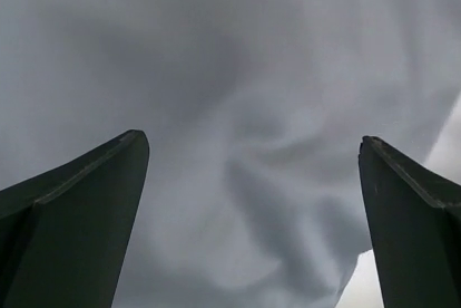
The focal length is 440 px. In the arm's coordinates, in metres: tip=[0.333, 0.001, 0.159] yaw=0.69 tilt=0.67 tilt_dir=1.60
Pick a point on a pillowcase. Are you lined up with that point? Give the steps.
Pillowcase: pixel (190, 22)
Going straight down, the gripper lands at: (160, 47)
Gap right in the picture ≈ 0.019 m
Gap up in the picture ≈ 0.013 m
Picture right, in the arm's axes = (cos(yaw), sin(yaw)) = (cos(0.69), sin(0.69)) = (0.771, 0.637)
Picture up, in the arm's axes = (-sin(yaw), cos(yaw)) = (-0.637, 0.771)
Move = gap right × picture right + gap up × picture up = 0.019 × (0.771, 0.637) + 0.013 × (-0.637, 0.771) = (0.006, 0.022) m
Target = tip + move = (0.333, 0.001) + (0.006, 0.022) = (0.339, 0.023) m
Distance to move = √(0.006² + 0.022²) = 0.023 m
Lined up (within 0.02 m)? 0.023 ≥ 0.02, so no
